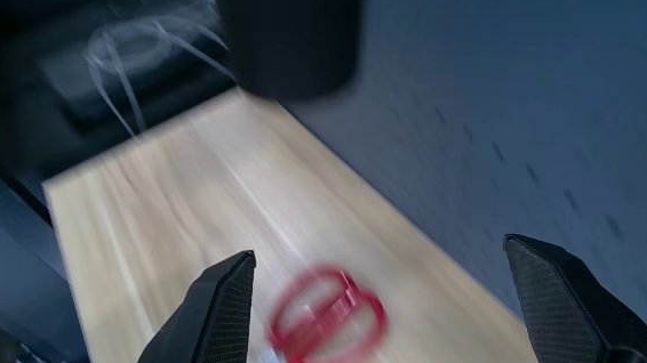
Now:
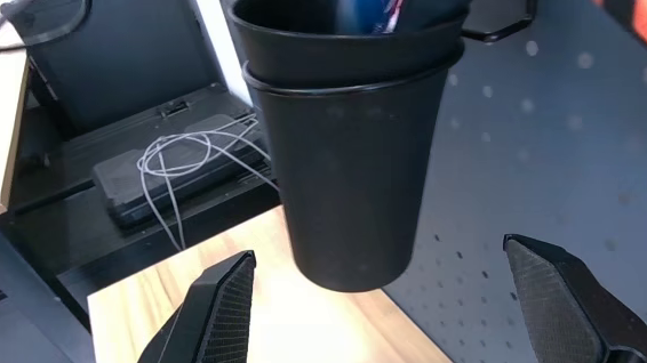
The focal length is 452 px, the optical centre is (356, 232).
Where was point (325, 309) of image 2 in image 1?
[290, 185]
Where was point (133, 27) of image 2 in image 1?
out of view
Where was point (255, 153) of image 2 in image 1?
[215, 44]
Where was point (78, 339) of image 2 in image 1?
[45, 239]
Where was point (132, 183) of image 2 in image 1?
[82, 77]
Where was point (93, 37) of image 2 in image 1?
out of view
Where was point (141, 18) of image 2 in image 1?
out of view
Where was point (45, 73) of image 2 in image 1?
out of view
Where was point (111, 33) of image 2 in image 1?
out of view
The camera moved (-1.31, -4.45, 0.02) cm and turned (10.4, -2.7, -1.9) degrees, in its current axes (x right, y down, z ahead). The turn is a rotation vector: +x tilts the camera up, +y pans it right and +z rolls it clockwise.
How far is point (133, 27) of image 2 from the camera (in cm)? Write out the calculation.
Match in image 1: out of view, so can't triangulate
Estimated depth ~ 109.8 cm
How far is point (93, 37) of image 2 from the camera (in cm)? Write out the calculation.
Match in image 1: out of view, so can't triangulate
Estimated depth ~ 106.8 cm
